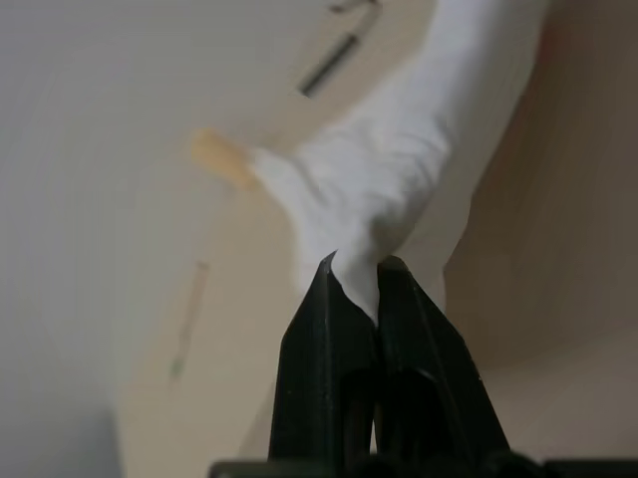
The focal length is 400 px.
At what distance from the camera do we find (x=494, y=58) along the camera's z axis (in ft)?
0.49

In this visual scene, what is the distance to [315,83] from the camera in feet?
2.09

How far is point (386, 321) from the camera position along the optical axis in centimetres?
6.6

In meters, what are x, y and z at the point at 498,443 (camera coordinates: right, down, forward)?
(0.027, 0.031, 0.058)

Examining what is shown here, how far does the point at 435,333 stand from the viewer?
65mm

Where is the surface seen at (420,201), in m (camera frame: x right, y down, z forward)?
(0.023, -0.009, 0.092)

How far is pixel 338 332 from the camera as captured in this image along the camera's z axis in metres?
0.06

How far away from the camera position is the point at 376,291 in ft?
0.23

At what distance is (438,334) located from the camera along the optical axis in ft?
0.21

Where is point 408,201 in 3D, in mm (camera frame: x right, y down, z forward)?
(20, -9, 89)

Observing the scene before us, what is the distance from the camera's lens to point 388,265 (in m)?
0.07

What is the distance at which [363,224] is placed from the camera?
0.255 ft
